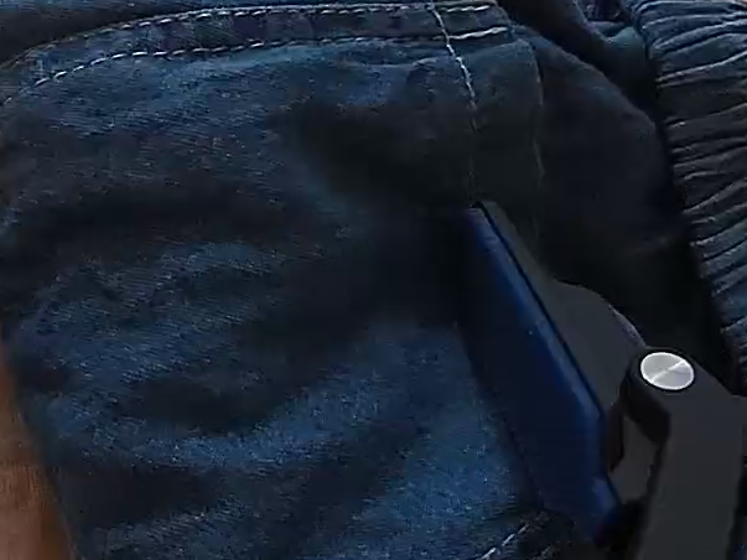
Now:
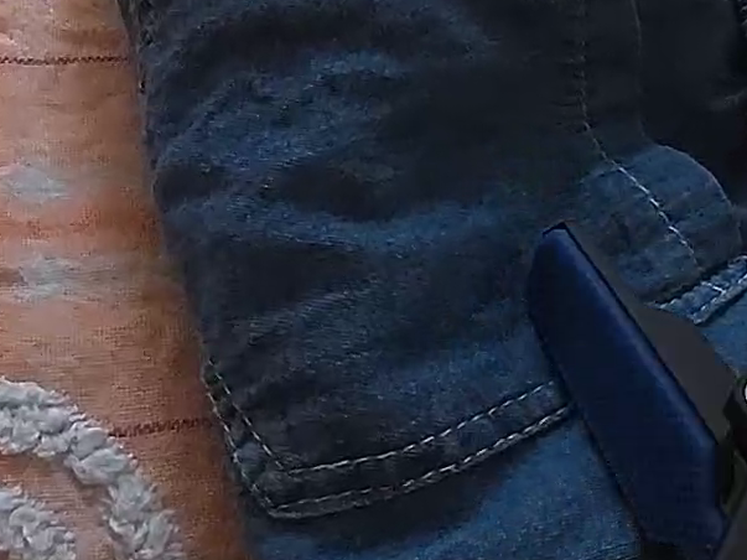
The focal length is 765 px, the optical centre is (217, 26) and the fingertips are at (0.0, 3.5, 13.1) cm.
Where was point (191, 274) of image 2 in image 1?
[48, 463]
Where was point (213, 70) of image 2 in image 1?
[56, 250]
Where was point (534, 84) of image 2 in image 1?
[424, 263]
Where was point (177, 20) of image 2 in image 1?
[13, 187]
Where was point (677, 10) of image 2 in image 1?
[594, 147]
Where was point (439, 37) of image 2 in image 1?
[311, 220]
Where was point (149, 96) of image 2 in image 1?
out of view
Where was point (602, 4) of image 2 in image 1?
[499, 158]
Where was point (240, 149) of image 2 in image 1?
[87, 351]
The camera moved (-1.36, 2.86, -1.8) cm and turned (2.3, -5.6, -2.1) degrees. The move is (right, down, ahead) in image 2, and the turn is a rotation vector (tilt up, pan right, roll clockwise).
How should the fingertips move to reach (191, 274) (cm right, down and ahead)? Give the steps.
In image 1: (48, 463)
Lens distortion: too large to triangulate
Depth by eye ≈ 11.3 cm
Right of the camera = (x - centre x) × depth / focal length = (191 - 217) × 11.3 / 765 = -0.4 cm
Down from the camera = (y - centre y) × depth / focal length = (274 - 26) × 11.3 / 765 = 3.7 cm
Offset = (right, down, depth) - fingertips = (-0.4, 3.7, 11.3) - (0.0, 3.5, 13.1) = (-0.4, 0.2, -1.8) cm
Between the fingers? yes
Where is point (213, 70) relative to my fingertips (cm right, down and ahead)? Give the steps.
In image 1: (56, 250)
Lens distortion: small
Without the rotation = (56, 250) rotated by (-2.3, 5.6, 2.1) degrees = (123, 275)
Shift in y = 275 - 70 = 205 px
Pixels from centre = 275 - 26 = 249 px
Depth = (focal length × move down - pixels from centre × move ahead) / shift = (765 × 2.86 - 249 × (-1.8)) / 205 = (2187.9 - (-448.2)) / 205 = 2636.1 / 205 = 12.9 cm
Right of the camera = (x - centre x) × depth / focal length = (213 - 217) × 12.9 / 765 = -0.1 cm
Down from the camera = (y - centre y) × depth / focal length = (70 - 26) × 12.9 / 765 = 0.7 cm
Offset = (right, down, depth) - fingertips = (-0.1, 0.7, 12.9) - (0.0, 3.5, 13.1) = (-0.1, -2.8, -0.2) cm
Between the fingers? no
